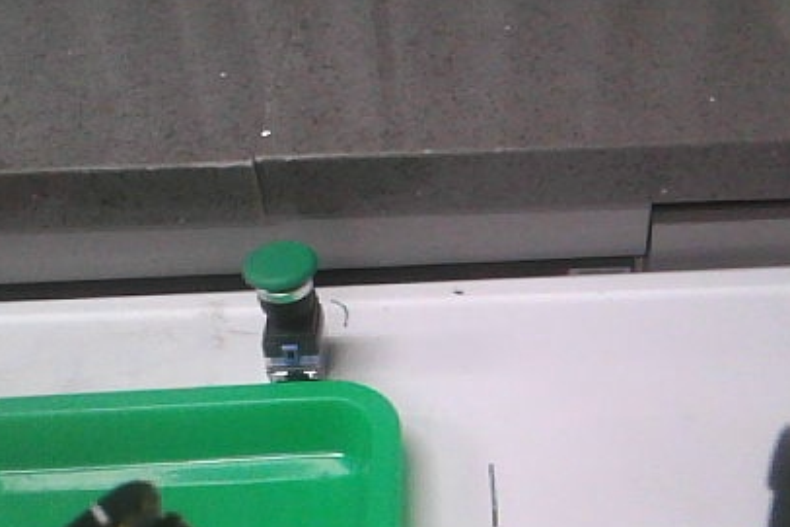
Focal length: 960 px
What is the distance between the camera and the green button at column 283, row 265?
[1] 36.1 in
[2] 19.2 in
2
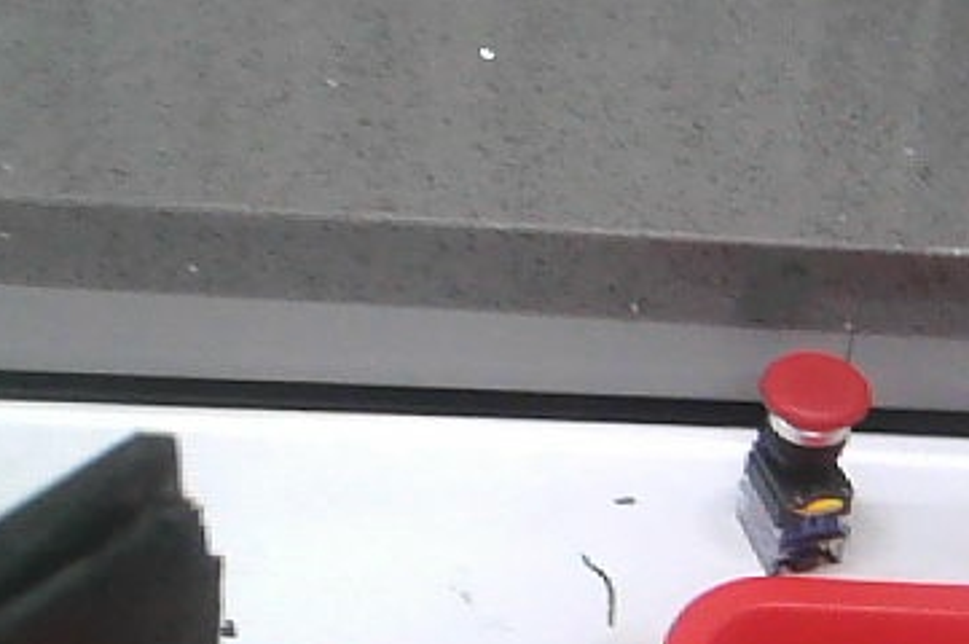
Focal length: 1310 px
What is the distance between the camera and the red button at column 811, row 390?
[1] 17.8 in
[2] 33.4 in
1
